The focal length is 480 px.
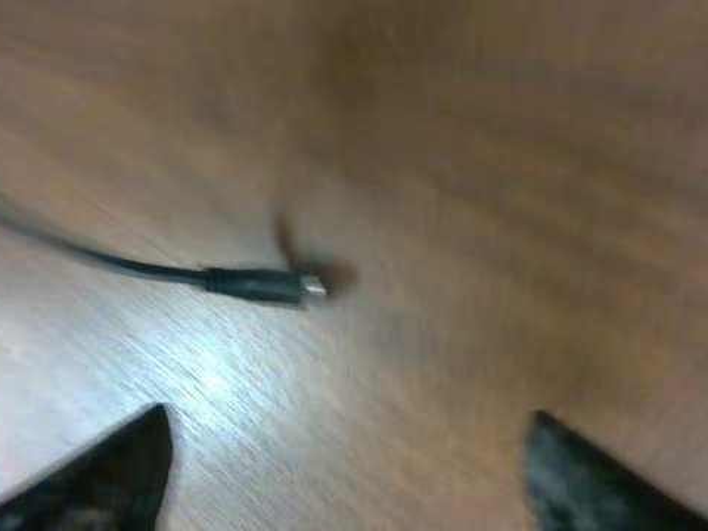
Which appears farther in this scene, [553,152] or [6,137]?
[6,137]

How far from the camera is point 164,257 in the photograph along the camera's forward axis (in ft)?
0.73

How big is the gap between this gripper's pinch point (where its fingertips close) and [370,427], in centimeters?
7.0

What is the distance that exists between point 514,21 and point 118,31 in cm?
21.3

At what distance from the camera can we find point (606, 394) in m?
0.13

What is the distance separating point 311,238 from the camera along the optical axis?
0.18 m

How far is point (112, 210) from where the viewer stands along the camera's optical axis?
9.73 inches

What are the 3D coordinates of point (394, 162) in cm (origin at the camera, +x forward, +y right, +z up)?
(16.3, 1.4, 3.5)

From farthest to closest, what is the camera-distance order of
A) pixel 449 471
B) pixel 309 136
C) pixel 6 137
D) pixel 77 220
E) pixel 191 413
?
pixel 6 137 > pixel 77 220 > pixel 191 413 > pixel 309 136 > pixel 449 471

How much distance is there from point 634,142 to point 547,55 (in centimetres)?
3.6

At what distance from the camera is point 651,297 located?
0.12m

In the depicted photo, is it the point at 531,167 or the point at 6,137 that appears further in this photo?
the point at 6,137

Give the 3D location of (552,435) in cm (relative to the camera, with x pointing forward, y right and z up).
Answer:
(8.1, 3.4, -2.9)

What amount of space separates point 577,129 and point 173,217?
0.17 metres

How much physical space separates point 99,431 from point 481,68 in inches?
9.52

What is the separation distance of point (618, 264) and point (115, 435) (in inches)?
4.84

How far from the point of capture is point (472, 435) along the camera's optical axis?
144 mm

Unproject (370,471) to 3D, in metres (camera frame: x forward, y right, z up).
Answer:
(0.161, 0.006, -0.069)

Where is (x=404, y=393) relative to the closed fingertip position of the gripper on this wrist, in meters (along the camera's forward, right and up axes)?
(0.061, 0.017, -0.007)

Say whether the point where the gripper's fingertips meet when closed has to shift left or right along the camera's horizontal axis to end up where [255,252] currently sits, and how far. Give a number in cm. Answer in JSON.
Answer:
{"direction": "left", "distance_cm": 3.9}

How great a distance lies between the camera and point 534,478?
8.9 centimetres

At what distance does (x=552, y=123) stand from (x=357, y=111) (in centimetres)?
6.8

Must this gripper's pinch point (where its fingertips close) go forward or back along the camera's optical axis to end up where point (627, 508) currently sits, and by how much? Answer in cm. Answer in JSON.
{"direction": "back", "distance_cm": 3.4}

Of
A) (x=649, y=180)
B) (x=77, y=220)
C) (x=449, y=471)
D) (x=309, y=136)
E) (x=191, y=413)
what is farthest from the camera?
(x=77, y=220)

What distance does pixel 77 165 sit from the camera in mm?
267

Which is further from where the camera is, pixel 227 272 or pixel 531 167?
pixel 227 272

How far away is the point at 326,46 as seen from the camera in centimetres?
18.2
